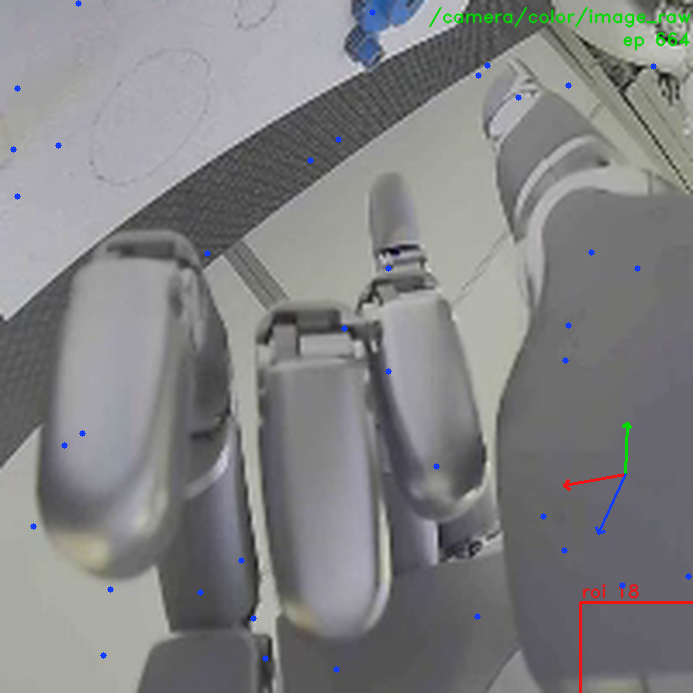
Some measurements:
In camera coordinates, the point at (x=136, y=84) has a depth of 0.179 m.
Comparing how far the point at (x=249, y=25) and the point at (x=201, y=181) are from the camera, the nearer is the point at (x=249, y=25).
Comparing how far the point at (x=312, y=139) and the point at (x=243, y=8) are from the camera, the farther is the point at (x=312, y=139).
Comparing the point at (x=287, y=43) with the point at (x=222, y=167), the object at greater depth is the point at (x=222, y=167).
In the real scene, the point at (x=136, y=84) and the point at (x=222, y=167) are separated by 0.108 m, point to point.
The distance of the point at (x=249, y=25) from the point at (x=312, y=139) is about 0.161 m.
